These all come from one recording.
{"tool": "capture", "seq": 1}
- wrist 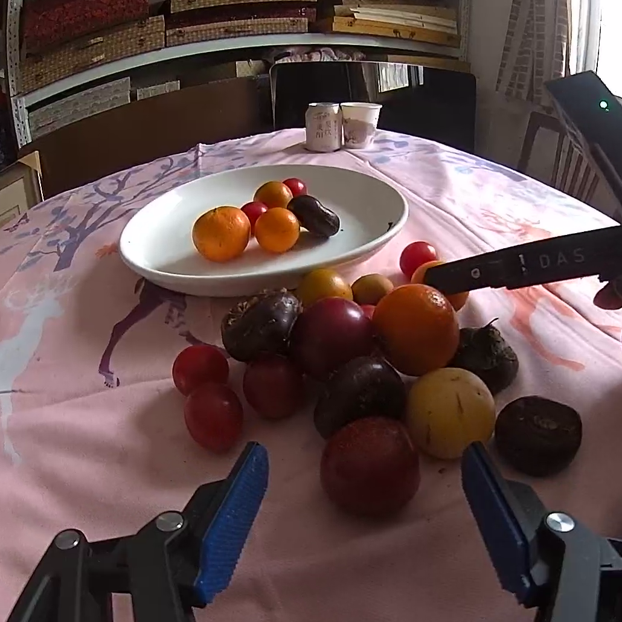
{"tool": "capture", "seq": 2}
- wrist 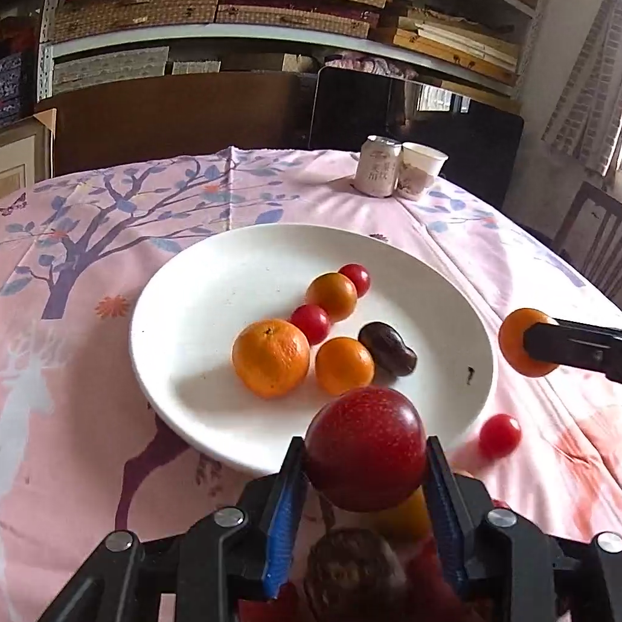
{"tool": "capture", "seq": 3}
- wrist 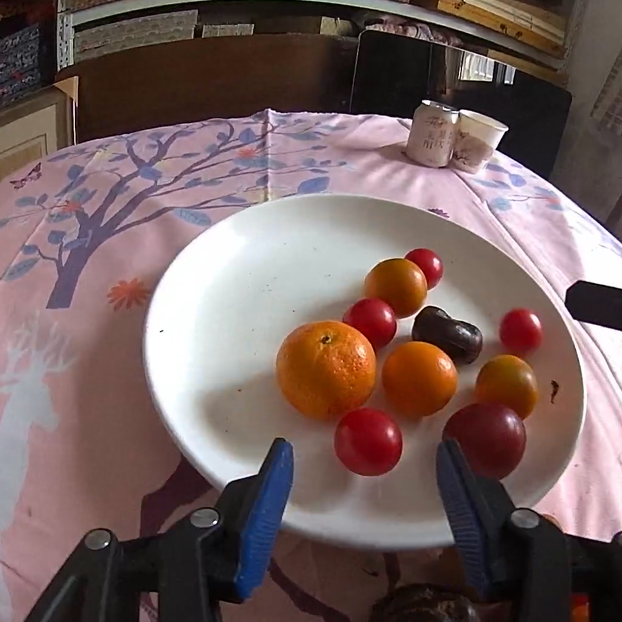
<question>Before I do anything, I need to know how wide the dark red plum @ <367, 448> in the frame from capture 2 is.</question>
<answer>3.5 centimetres.</answer>
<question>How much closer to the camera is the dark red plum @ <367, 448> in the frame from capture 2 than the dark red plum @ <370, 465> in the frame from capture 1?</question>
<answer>2.7 centimetres.</answer>
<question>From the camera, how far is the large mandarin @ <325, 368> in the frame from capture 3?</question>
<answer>15.8 centimetres.</answer>
